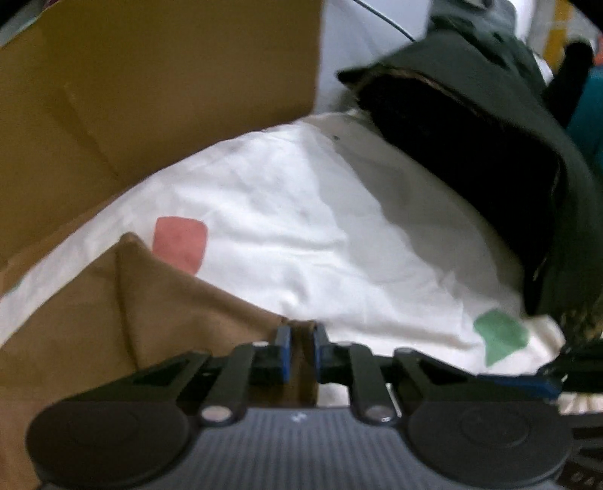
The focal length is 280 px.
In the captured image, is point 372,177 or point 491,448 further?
point 372,177

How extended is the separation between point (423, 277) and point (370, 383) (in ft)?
0.356

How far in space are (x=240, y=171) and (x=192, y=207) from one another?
4.9 centimetres

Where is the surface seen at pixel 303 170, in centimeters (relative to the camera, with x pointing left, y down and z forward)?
(-0.2, -6.5, 21.3)

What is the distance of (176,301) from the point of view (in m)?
0.150

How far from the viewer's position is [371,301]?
152 mm

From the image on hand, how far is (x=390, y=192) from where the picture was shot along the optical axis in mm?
196

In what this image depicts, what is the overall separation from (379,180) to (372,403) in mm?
176

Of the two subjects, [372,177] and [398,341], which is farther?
[372,177]

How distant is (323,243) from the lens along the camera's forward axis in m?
0.178

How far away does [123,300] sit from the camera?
0.503ft

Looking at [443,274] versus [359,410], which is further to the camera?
[443,274]

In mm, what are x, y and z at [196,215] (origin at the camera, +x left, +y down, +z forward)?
(77, -28, 194)

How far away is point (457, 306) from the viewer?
0.149m

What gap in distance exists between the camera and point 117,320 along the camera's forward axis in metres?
0.153

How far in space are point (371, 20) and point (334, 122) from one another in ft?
0.542

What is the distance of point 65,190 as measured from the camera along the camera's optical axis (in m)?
0.192
